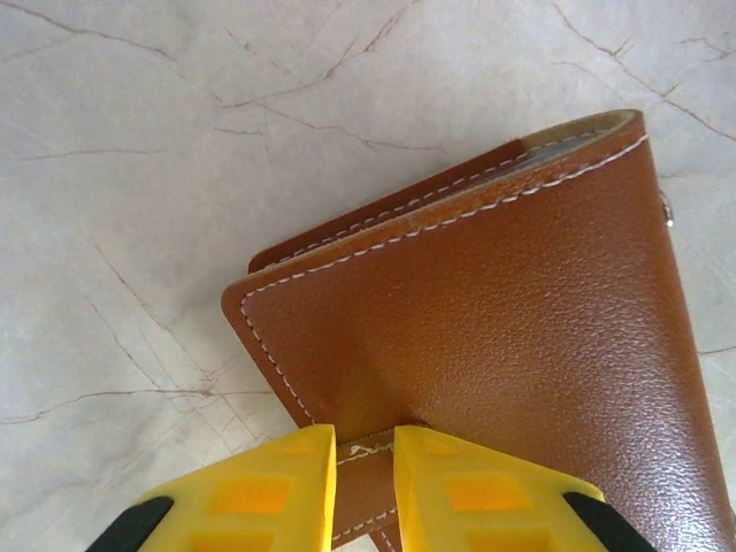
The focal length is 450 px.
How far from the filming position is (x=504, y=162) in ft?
0.281

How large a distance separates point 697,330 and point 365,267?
93mm

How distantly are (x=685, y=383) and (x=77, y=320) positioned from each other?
116mm

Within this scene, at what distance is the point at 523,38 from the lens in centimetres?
8.5

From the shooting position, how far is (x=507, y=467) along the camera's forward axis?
0.071 meters

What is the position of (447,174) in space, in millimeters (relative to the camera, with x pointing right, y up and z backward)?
(17, 20, -88)

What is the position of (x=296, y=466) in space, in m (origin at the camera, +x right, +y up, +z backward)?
(-0.010, -0.030, -0.072)

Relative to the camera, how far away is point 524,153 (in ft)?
0.278

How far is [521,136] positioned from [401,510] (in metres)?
0.076

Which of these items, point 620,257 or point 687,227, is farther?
point 687,227

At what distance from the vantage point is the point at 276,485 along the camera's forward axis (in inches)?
2.76

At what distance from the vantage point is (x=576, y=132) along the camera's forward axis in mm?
76

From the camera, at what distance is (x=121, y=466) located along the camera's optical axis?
0.102m

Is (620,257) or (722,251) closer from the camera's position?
(620,257)

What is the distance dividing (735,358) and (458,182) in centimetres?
9.4

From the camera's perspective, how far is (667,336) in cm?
7.5
